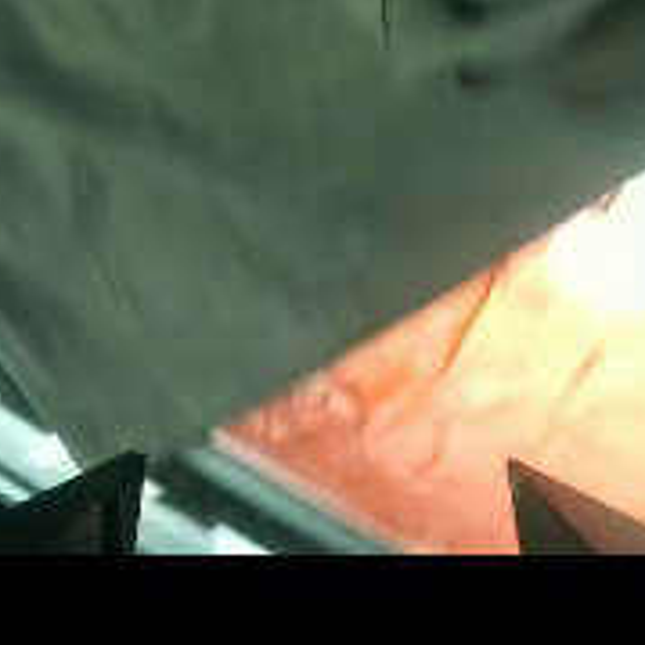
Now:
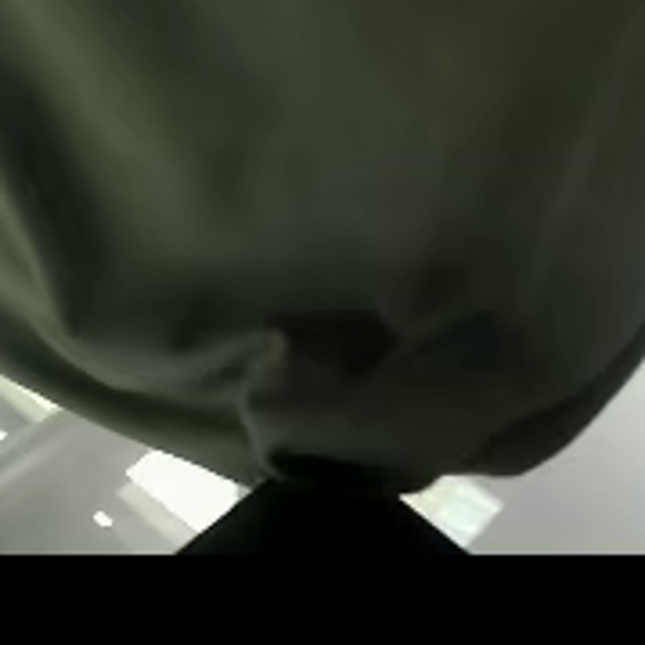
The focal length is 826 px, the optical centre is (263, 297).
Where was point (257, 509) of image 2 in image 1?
on the gripper
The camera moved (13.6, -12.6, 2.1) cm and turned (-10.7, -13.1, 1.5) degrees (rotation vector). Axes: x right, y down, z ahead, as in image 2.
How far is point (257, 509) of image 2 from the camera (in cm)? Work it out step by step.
Match in image 1: it moves with the camera, so can't triangulate
Depth by eye ≈ 13.1 cm
